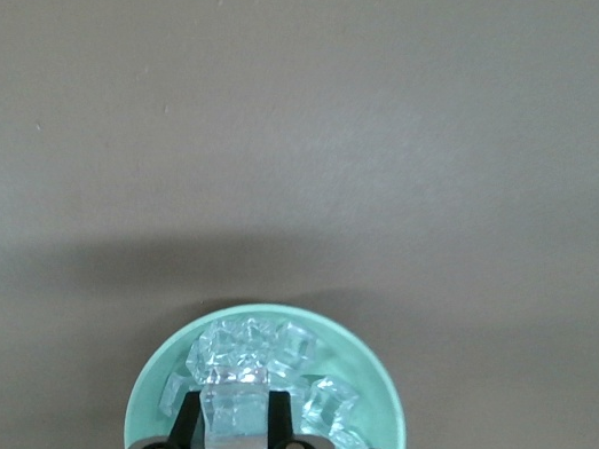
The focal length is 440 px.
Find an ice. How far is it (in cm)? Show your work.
Location: (333, 399)
Edge pixels: (307, 399), (348, 415)
Span in the image = √((348 - 307)² + (415 - 399)²) = 44 px
True span ≈ 2.3 cm
Distance from the camera = focal length · true span / span in the image = 440 · 2.3 / 44 = 23.0 cm
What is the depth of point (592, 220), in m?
0.250
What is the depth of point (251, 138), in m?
0.249
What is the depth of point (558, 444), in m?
0.263
